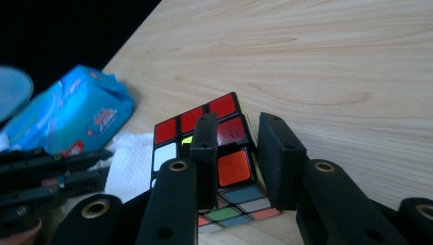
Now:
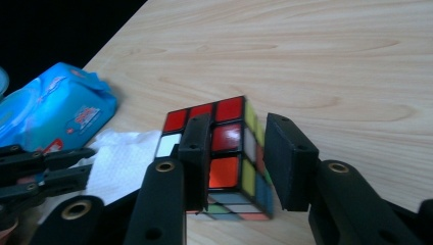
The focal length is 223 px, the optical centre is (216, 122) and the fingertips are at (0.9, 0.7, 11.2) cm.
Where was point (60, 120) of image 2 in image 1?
[81, 123]
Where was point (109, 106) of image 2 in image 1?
[127, 107]
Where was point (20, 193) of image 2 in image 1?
[43, 195]
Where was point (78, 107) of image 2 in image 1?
[96, 109]
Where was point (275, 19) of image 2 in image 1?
[294, 10]
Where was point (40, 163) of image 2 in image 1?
[61, 166]
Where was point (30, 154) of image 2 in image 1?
[52, 157]
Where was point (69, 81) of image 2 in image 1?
[88, 84]
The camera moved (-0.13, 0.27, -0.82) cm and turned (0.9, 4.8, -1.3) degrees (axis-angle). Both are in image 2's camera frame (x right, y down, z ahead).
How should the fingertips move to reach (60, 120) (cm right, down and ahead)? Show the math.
Match in image 1: (81, 123)
Lens distortion: small
With the camera's turn undone = (81, 123) rotated by (-0.9, -4.8, 1.3) degrees = (54, 123)
Parallax in x = 54 - 60 = -6 px, too small to triangulate
Depth: about 24.9 cm
Right of the camera: about -17.6 cm
Down from the camera: about -0.1 cm
From the fingertips = (right, down, depth) - fingertips = (-17.6, -0.1, 24.9) - (0.9, 0.7, 11.2) = (-18.5, -0.8, 13.7) cm
Would the fingertips close on that exact spot? no
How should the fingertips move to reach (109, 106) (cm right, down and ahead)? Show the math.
Match in image 1: (127, 107)
Lens distortion: small
With the camera's turn undone = (127, 107) rotated by (-0.9, -4.8, 1.3) degrees = (105, 108)
Parallax in x = 105 - 109 = -4 px, too small to triangulate
Depth: about 28.3 cm
Right of the camera = (x - centre x) * depth / focal length = (109 - 216) * 28.3 / 223 = -13.6 cm
Down from the camera = (y - centre y) * depth / focal length = (106 - 122) * 28.3 / 223 = -2.0 cm
From the fingertips = (right, down, depth) - fingertips = (-13.6, -2.0, 28.3) - (0.9, 0.7, 11.2) = (-14.5, -2.7, 17.1) cm
Would the fingertips close on that exact spot? no
